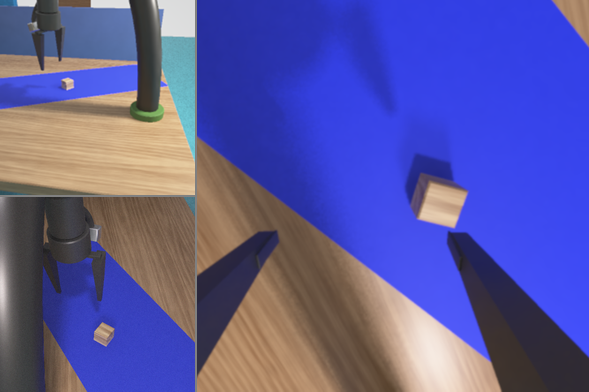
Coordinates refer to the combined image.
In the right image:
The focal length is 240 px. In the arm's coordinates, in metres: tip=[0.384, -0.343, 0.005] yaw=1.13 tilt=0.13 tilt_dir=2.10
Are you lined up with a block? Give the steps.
Block: at (438, 200)
Going straight down, the gripper lands at: (363, 183)
Error right in the image ≈ 0.053 m
Error up in the image ≈ -0.006 m
Image right, in the arm's axes = (cos(yaw), sin(yaw)) = (cos(1.13), sin(1.13)) = (0.427, 0.904)
Image up, in the arm's axes = (-sin(yaw), cos(yaw)) = (-0.904, 0.427)
Move = error right * image right + error up * image up = 0.053 * (0.427, 0.904) + (-0.006) * (-0.904, 0.427) = (0.028, 0.045) m
New position = tip + move = (0.384, -0.343) + (0.028, 0.045) = (0.412, -0.298) m
Length of the move = sqrt(0.028^2 + 0.045^2) = 0.053 m
Lined up (within 0.02 m)? 0.053 >= 0.02, so no
